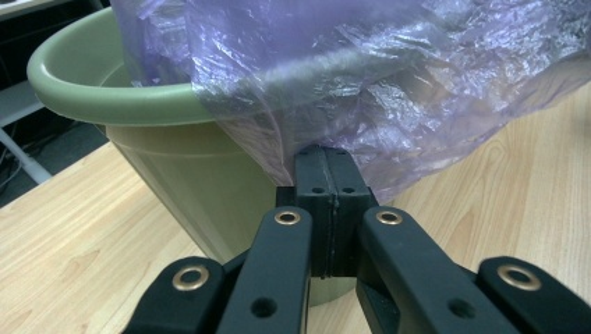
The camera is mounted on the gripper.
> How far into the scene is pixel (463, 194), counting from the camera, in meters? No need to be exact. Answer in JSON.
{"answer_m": 0.29}
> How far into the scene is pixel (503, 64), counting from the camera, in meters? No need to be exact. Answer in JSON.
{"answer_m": 0.11}
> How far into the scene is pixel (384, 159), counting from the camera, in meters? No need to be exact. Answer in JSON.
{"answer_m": 0.11}
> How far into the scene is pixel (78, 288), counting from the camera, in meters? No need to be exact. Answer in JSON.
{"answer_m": 0.27}
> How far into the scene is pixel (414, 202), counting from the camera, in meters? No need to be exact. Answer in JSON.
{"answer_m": 0.29}
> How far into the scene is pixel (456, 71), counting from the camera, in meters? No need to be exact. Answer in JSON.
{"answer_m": 0.11}
